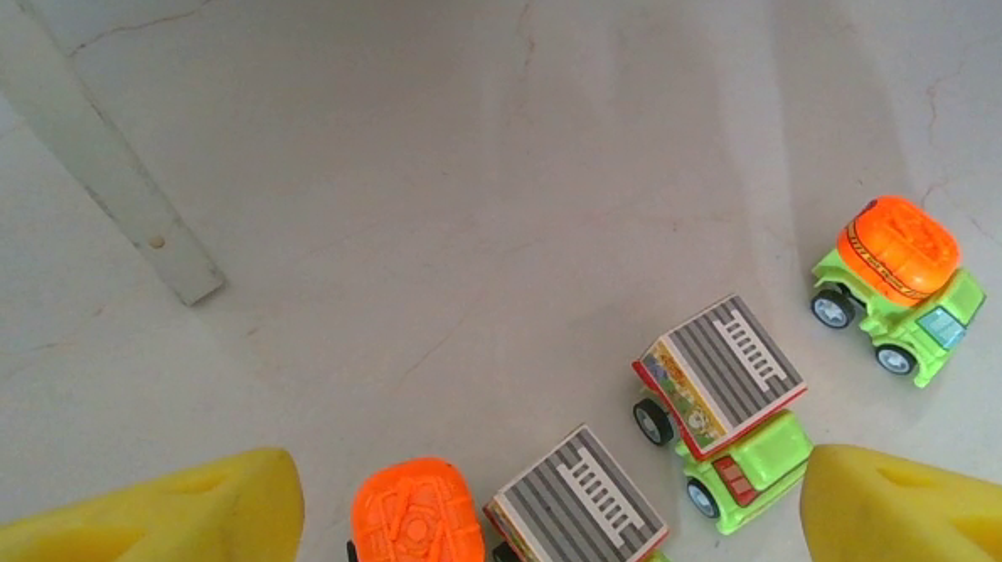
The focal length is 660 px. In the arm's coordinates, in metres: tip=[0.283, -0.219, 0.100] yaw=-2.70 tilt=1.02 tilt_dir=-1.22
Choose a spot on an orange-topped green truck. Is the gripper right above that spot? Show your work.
Orange-topped green truck: pixel (418, 539)
Spot straight below the gripper: (517, 532)
Gap right in the picture ≈ -0.020 m
Gap up in the picture ≈ 0.000 m
Picture right, in the arm's axes = (cos(yaw), sin(yaw)) = (cos(-2.70), sin(-2.70)) = (-0.904, -0.427)
Picture up, in the arm's axes = (-sin(yaw), cos(yaw)) = (0.427, -0.904)
Move = gap right × picture right + gap up × picture up = -0.020 × (-0.904, -0.427) + 0.000 × (0.427, -0.904) = (0.018, 0.009) m
New position = tip + move = (0.283, -0.219) + (0.018, 0.009) = (0.301, -0.210) m
Distance to move = √(0.018² + 0.009²) = 0.02012 m
Lined up (within 0.02 m)? 0.02012 ≥ 0.02, so no
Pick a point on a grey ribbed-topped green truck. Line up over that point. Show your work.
Grey ribbed-topped green truck: pixel (581, 519)
Spot straight below the gripper: (517, 532)
Gap right in the picture ≈ 0.012 m
Gap up in the picture ≈ 0.003 m
Picture right, in the arm's axes = (cos(yaw), sin(yaw)) = (cos(-2.70), sin(-2.70)) = (-0.904, -0.427)
Picture up, in the arm's axes = (-sin(yaw), cos(yaw)) = (0.427, -0.904)
Move = gap right × picture right + gap up × picture up = 0.012 × (-0.904, -0.427) + 0.003 × (0.427, -0.904) = (-0.010, -0.008) m
New position = tip + move = (0.283, -0.219) + (-0.010, -0.008) = (0.273, -0.227) m
Distance to move = √((-0.010)² + (-0.008)²) = 0.013 m
Lined up already (within 0.02 m)? 0.013 < 0.02, so yes
